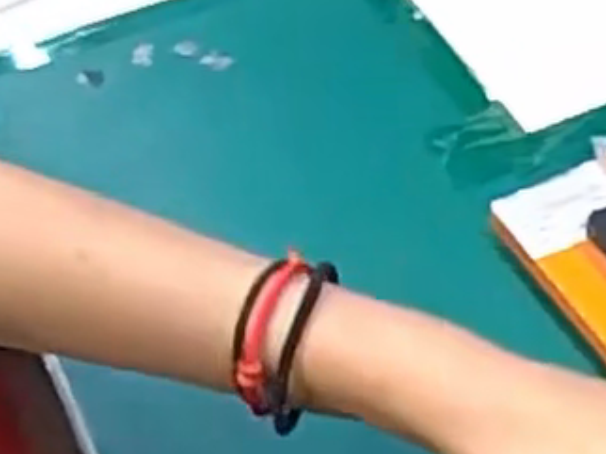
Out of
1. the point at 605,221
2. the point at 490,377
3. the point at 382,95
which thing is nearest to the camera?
the point at 490,377

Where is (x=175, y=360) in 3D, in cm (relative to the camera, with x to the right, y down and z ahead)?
(-3.9, 4.0, 39.6)

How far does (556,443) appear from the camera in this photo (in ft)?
1.149

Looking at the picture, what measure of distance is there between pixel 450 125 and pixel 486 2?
0.595 ft

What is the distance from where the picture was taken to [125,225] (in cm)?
40.4

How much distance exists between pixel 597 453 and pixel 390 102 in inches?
12.42

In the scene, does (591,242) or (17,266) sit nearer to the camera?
(17,266)

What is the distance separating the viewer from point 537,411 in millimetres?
358

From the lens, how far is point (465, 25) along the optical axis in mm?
776

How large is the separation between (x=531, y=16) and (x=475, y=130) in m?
0.177

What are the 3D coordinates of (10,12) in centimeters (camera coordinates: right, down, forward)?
(-16.3, -11.9, 71.3)

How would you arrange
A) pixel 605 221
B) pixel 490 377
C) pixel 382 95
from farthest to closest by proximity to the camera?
1. pixel 382 95
2. pixel 605 221
3. pixel 490 377

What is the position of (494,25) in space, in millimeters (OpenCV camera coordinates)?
(115, -121, 773)

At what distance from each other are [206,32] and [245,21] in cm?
2.2

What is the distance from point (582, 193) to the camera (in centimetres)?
55.8

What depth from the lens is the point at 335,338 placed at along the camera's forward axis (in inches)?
14.91

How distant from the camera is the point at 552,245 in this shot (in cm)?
55.4

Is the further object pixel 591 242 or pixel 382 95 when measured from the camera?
pixel 382 95

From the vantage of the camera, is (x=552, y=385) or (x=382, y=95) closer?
(x=552, y=385)

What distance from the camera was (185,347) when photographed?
0.391 meters

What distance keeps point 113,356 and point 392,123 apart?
0.860 feet

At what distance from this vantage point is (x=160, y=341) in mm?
393

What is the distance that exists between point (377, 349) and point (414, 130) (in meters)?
0.265
